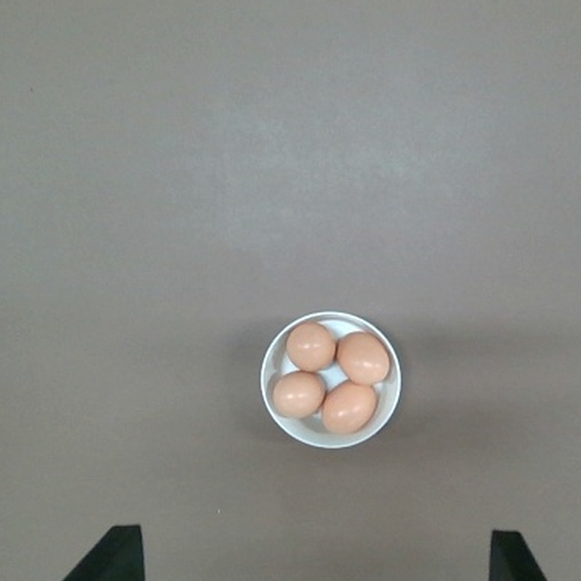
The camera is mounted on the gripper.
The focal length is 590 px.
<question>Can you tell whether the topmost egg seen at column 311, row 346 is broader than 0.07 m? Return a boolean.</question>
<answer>false</answer>
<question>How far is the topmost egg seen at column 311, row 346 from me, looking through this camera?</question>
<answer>about 49.3 cm</answer>
